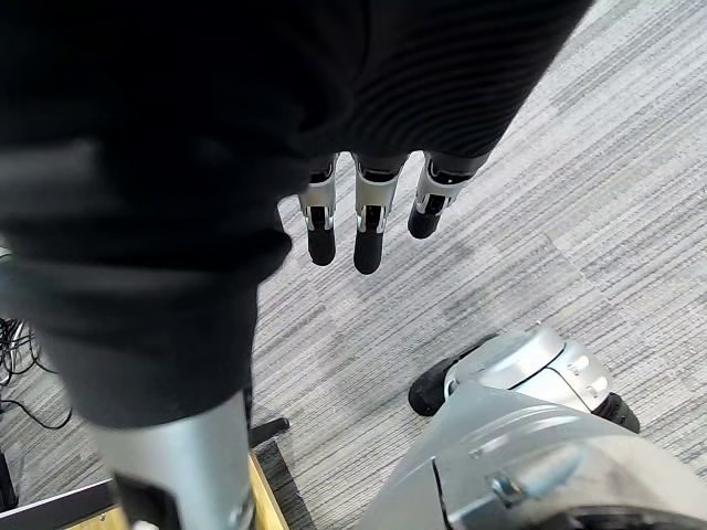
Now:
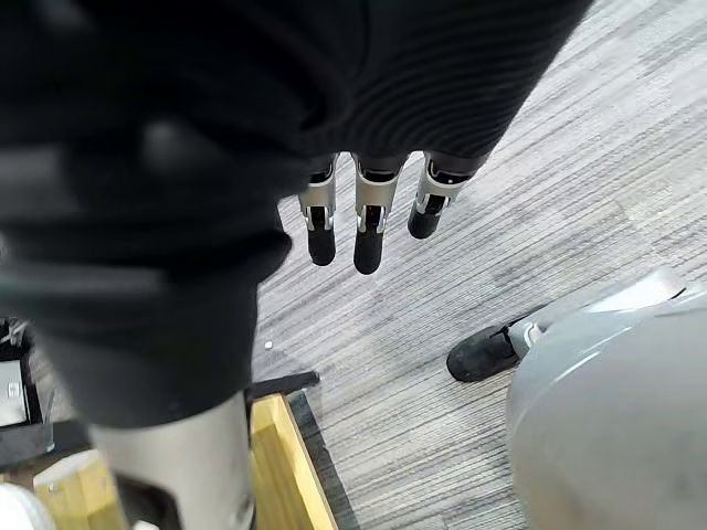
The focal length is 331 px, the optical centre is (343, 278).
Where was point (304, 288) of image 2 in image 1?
[268, 334]
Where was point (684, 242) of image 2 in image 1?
[609, 266]
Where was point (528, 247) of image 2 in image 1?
[471, 281]
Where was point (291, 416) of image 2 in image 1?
[259, 470]
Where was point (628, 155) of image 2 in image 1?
[549, 189]
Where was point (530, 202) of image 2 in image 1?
[468, 239]
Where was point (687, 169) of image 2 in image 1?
[604, 199]
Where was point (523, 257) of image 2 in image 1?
[467, 291]
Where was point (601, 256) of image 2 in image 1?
[537, 285]
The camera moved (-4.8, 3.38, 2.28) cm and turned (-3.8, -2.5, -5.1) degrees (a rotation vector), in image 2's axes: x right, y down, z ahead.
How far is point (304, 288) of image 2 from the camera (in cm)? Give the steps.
In image 1: (268, 334)
Lens distortion: small
Corrected for the turn = (268, 334) rotated by (3.8, 2.5, 5.1) degrees = (280, 305)
Parallax in x = 280 - 304 = -24 px
Pixels from centre = 280 - 343 = -63 px
Depth = (focal length * move right - pixels from centre * move ahead) / parallax = (331 * (-4.8) - (-63) * 2.28) / (-24) = (-1588.8 - (-143.64)) / (-24) = -1445.16 / (-24) = 60.2 cm
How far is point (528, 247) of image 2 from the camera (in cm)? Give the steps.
In image 1: (471, 281)
Lens distortion: small
Corrected for the turn = (471, 281) rotated by (3.8, 2.5, 5.1) degrees = (488, 271)
Parallax in x = 488 - 528 = -40 px
Pixels from centre = 488 - 343 = 145 px
Depth = (focal length * move right - pixels from centre * move ahead) / parallax = (331 * (-4.8) - 145 * 2.28) / (-40) = (-1588.8 - 330.6) / (-40) = -1919.4 / (-40) = 48.0 cm
